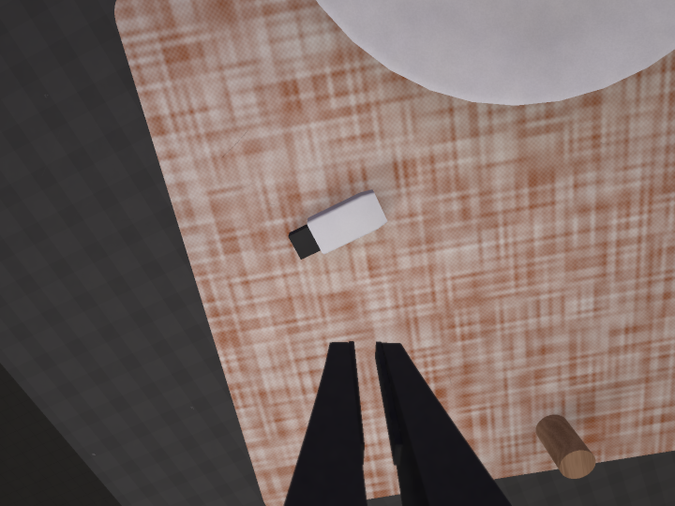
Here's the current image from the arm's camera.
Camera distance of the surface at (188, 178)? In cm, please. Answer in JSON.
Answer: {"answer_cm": 21.2}
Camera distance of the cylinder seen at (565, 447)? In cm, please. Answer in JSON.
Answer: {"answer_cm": 24.1}
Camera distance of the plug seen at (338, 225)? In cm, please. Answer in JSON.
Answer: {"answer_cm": 21.1}
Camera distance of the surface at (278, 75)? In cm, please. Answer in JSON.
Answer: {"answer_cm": 19.8}
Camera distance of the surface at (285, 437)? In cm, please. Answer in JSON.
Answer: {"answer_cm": 26.4}
